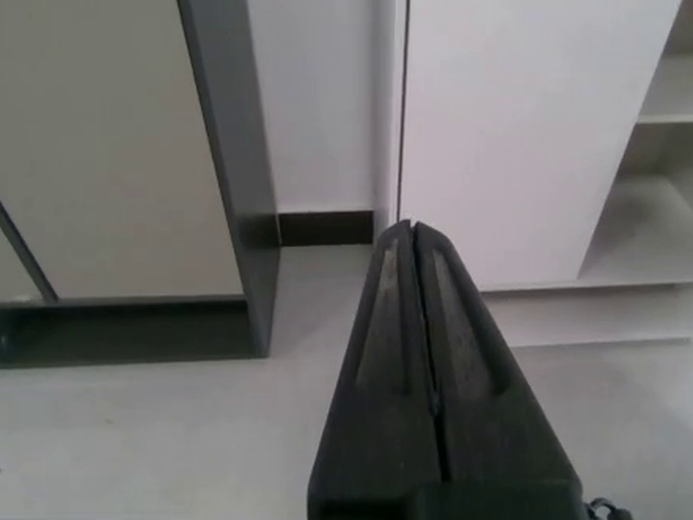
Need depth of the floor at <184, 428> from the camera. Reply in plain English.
The depth of the floor at <184, 428> is 69 cm.

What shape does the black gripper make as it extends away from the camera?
It is a long wedge that tapers to a narrow, rounded tip.

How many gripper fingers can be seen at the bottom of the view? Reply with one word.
Two

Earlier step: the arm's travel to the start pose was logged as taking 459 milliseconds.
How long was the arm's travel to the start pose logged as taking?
It was logged as taking 459 milliseconds.

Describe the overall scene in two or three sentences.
The camera looks across a pale floor toward cabinet-like furniture along a wall. A piece with a dark grey frame and light panels stands on the left, and a white one with open shelves stands on the right. A black gripper reaches up from the bottom of the view, with nothing held in it.

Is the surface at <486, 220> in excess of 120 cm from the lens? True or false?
False

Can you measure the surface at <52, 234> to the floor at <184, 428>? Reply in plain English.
The distance from the surface at <52, 234> to the floor at <184, 428> is 29 cm.

